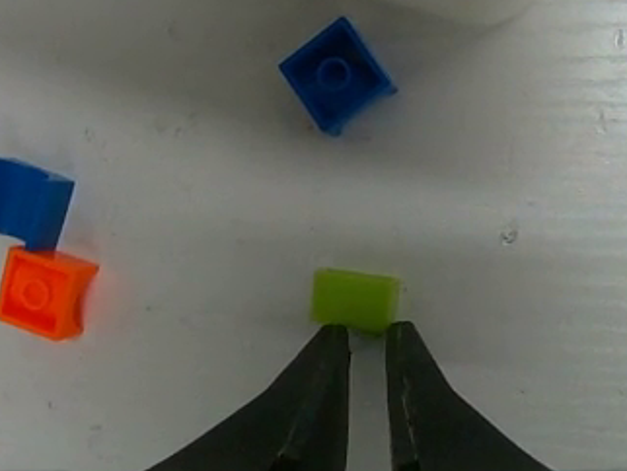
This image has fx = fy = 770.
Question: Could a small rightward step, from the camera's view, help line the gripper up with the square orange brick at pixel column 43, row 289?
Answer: no

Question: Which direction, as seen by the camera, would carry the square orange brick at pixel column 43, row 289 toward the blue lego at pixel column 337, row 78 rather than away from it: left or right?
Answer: right

